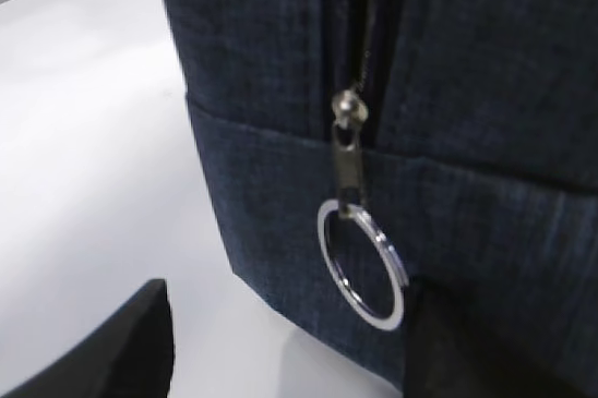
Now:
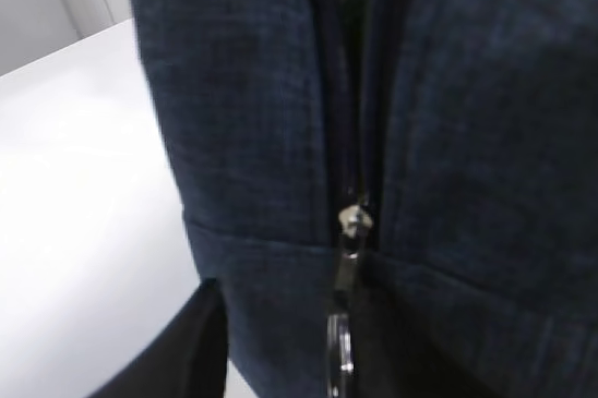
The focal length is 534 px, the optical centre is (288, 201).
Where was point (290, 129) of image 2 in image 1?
out of view
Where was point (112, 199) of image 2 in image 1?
[100, 130]
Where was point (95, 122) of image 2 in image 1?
[82, 56]
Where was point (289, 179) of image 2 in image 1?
[284, 50]
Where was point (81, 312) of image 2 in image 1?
[67, 238]
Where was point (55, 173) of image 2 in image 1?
[40, 105]
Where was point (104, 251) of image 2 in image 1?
[91, 180]
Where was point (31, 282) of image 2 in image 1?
[15, 210]
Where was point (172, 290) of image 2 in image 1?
[161, 218]
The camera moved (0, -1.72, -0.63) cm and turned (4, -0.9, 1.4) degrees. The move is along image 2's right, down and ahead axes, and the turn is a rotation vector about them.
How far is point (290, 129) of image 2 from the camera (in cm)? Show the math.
Match in image 1: out of view, so can't triangulate
Depth by eye ≈ 10.5 cm
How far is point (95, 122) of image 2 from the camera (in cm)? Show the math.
Match in image 1: (82, 56)
Lens distortion: small
With the camera's turn undone = (82, 56) rotated by (-4, 0.9, -1.4) degrees = (92, 101)
Shift in y = 101 - 122 = -21 px
Pixels from centre = 101 - 201 = -100 px
Depth = (focal length * move down - pixels from centre * move ahead) / shift = (534 * (-1.72) - (-100) * (-0.63)) / (-21) = (-918.48 - 63) / (-21) = -981.48 / (-21) = 46.7 cm
